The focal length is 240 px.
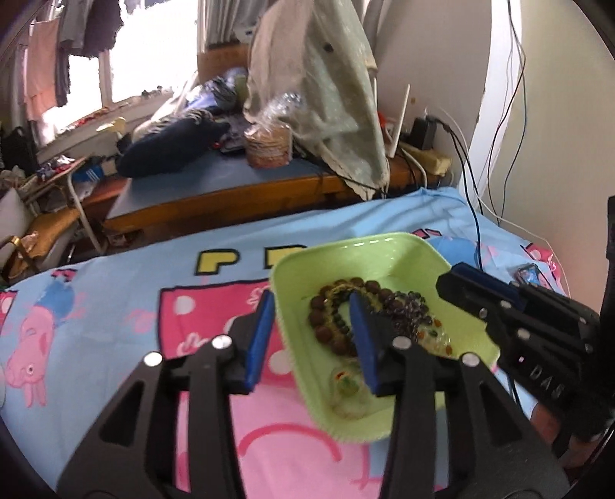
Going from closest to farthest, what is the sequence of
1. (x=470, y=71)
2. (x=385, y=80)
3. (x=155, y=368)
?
(x=155, y=368) → (x=470, y=71) → (x=385, y=80)

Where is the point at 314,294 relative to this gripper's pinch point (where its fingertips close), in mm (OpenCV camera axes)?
(4, 17, 102)

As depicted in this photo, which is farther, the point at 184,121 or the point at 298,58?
the point at 184,121

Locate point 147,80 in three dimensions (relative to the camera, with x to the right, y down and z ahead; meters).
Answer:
(-1.132, -1.125, 1.039)

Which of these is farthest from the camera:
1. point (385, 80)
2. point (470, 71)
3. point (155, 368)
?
point (385, 80)

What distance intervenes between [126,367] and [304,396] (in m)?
0.18

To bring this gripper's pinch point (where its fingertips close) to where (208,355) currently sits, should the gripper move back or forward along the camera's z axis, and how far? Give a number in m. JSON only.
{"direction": "back", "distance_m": 0.062}

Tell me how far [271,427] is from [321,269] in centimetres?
15.3

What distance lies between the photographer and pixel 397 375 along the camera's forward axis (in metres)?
0.06

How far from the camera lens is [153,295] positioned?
0.748ft

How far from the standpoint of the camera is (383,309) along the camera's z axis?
0.21 m

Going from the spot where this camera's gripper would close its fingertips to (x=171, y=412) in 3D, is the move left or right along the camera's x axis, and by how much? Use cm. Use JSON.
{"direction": "left", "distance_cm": 4.5}

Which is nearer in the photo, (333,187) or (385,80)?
(333,187)

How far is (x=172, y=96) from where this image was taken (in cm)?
109.6

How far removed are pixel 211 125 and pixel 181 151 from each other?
0.328 ft

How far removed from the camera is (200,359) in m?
0.07

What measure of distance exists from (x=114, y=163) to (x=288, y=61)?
5.318 ft

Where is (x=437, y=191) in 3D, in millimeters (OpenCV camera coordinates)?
(267, -108, 441)

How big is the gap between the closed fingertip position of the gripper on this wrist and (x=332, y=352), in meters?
0.09

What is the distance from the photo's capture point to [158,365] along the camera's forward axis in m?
0.06

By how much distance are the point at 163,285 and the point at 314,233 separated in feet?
0.69

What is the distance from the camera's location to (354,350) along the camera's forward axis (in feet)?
0.60

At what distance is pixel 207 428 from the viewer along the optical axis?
0.04 meters

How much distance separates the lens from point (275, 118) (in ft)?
1.20

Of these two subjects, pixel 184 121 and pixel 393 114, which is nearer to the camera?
pixel 184 121

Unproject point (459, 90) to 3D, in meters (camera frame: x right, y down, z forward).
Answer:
(0.312, -0.320, 0.345)

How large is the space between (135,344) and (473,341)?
0.33 meters
